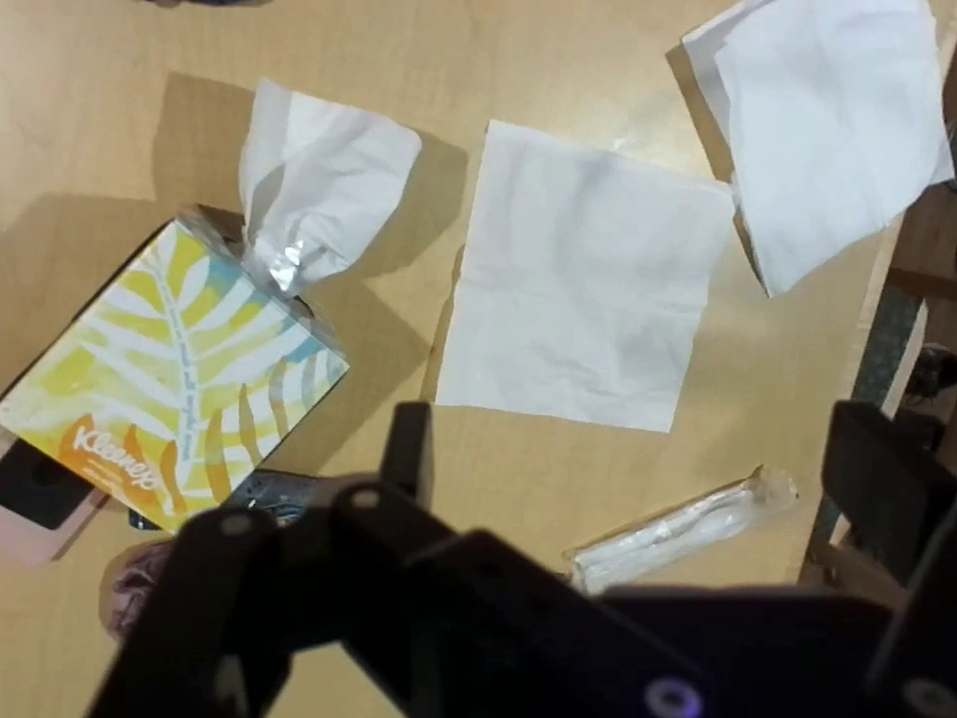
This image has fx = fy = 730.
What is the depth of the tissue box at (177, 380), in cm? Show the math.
Real size ≈ 13.0 cm
Endpoints: (88, 478), (260, 291)
Size in pixels = √((260 − 88)² + (478 − 291)²) = 254 px
Distance from the camera = focal length × real size / size in pixels = 730 × 13.0 / 254 = 37.4 cm
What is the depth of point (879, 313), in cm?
102.4
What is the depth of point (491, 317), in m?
0.531
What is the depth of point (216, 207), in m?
0.460
